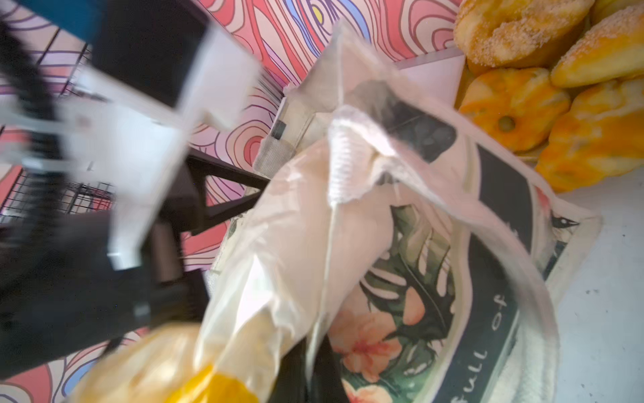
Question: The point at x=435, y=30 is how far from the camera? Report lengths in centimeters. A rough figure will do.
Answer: about 39 cm

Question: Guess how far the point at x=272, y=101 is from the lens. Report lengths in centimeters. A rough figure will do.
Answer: about 73 cm

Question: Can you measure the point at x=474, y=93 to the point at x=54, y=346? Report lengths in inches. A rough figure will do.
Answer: about 16 in

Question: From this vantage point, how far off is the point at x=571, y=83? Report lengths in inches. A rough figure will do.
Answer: about 9 in

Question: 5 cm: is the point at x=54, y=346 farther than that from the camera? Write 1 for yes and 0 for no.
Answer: 1

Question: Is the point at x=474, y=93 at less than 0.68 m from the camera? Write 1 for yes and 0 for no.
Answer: 1

